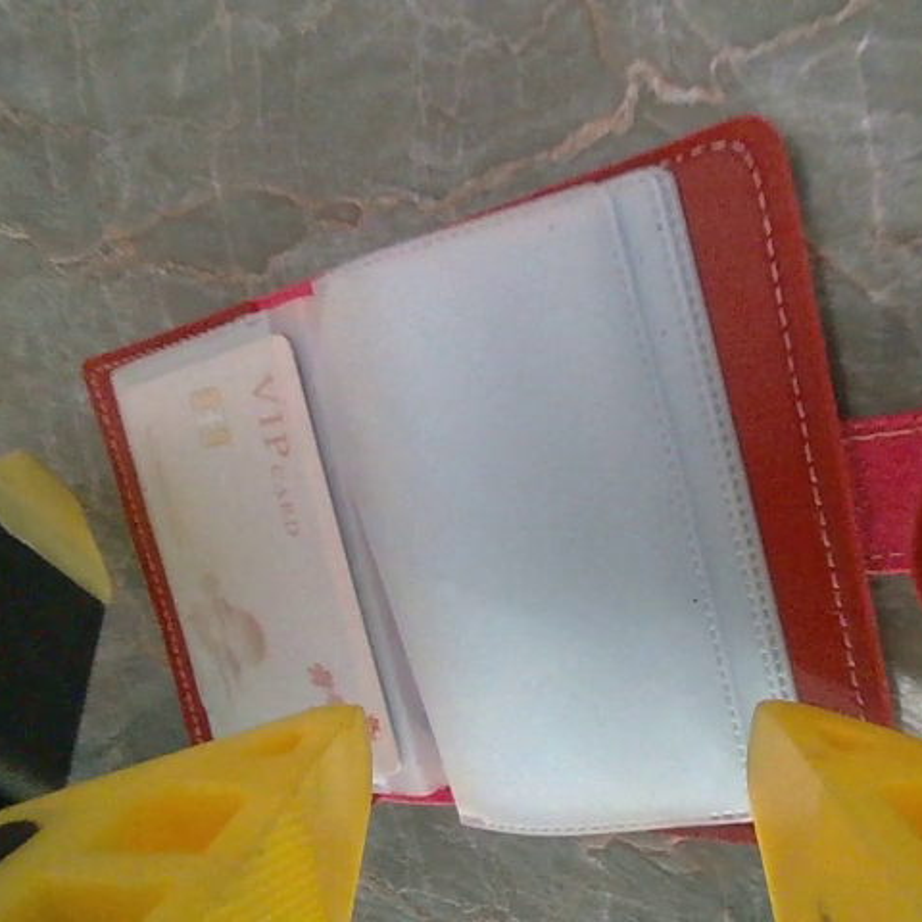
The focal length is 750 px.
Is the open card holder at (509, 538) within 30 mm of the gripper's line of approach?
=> Yes
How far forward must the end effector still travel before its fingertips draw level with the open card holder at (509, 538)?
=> 2.8 cm ahead.
